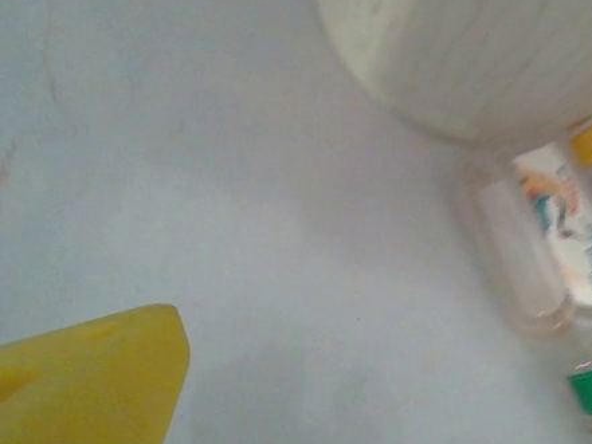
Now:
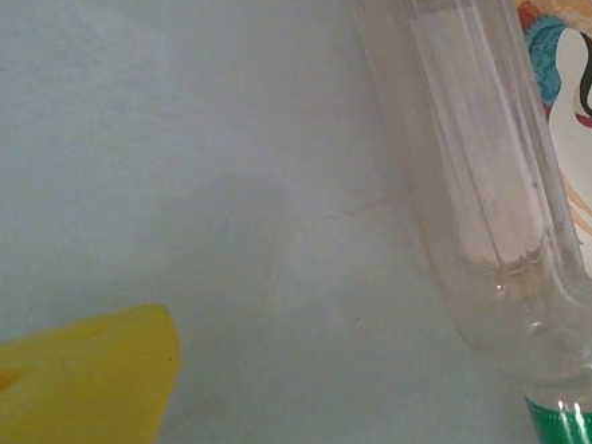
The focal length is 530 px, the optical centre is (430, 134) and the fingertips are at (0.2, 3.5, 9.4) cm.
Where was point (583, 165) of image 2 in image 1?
[565, 255]
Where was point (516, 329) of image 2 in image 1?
[552, 337]
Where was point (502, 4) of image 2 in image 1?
[520, 193]
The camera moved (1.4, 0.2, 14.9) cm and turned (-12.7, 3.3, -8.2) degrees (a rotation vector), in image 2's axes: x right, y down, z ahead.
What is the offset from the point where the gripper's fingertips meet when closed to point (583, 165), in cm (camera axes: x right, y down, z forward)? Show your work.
Match in image 1: (565, 255)
Lens distortion: small
With the camera's turn undone = (565, 255) rotated by (12.7, -3.3, 8.2) degrees = (520, 150)
Shift in x = 520 - 583 = -63 px
Pixels from centre = 520 - 430 = 90 px
Depth = (focal length * move right - pixels from centre * move ahead) / shift = (530 * 1.4 - 90 * 14.9) / (-63) = (742 - 1341) / (-63) = -599 / (-63) = 9.5 cm
Right of the camera = (x - centre x) * depth / focal length = (583 - 430) * 9.5 / 530 = 2.7 cm
Down from the camera = (y - centre y) * depth / focal length = (165 - 134) * 9.5 / 530 = 0.6 cm
Offset = (right, down, depth) - fingertips = (2.7, 0.6, 9.5) - (0.2, 3.5, 9.4) = (2.5, -2.9, 0.1) cm
Would the fingertips close on that exact spot? no
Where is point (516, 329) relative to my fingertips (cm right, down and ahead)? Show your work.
Match in image 1: (552, 337)
Lens distortion: small
With the camera's turn undone = (552, 337) rotated by (12.7, -3.3, 8.2) degrees = (494, 222)
Shift in y = 222 - 329 = -107 px
Pixels from centre = 222 - 134 = 88 px
Depth = (focal length * move down - pixels from centre * move ahead) / shift = (530 * 0.2 - 88 * 14.9) / (-107) = (106 - 1311.2) / (-107) = -1205.2 / (-107) = 11.3 cm
Right of the camera = (x - centre x) * depth / focal length = (516 - 430) * 11.3 / 530 = 1.8 cm
Down from the camera = (y - centre y) * depth / focal length = (329 - 134) * 11.3 / 530 = 4.2 cm
Offset = (right, down, depth) - fingertips = (1.8, 4.2, 11.3) - (0.2, 3.5, 9.4) = (1.6, 0.7, 1.9) cm
Would the fingertips close on that exact spot? maybe
